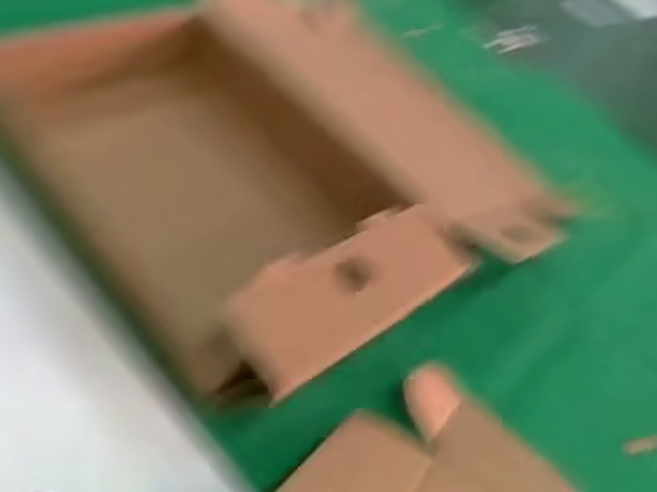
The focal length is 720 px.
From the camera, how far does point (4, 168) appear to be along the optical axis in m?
0.394

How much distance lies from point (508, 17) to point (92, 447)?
2813 mm

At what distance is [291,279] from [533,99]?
473 mm

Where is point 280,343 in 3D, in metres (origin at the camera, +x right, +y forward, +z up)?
(-0.022, 0.326, -0.044)

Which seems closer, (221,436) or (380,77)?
(221,436)

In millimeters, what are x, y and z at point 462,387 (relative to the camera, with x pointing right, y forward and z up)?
(80, 442, -85)

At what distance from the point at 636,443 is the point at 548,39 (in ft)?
8.524

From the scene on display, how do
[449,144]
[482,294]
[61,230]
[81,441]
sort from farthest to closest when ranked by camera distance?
[449,144]
[482,294]
[61,230]
[81,441]

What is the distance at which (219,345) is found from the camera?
336 millimetres

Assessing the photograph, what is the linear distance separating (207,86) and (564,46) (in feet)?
8.508

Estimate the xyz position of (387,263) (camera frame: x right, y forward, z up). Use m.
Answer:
(0.032, 0.400, -0.009)

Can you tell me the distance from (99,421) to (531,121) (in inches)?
20.78

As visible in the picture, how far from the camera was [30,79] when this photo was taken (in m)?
0.425

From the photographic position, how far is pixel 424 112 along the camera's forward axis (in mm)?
631

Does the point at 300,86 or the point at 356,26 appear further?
the point at 356,26

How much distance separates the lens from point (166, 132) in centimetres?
48.0

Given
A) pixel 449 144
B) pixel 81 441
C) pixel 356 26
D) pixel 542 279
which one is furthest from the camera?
pixel 356 26

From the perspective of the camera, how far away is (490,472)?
40.0cm

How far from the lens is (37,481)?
0.943 ft

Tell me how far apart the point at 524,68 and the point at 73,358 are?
60.4 cm

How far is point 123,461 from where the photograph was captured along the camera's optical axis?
310 millimetres

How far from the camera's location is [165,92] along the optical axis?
0.507 meters
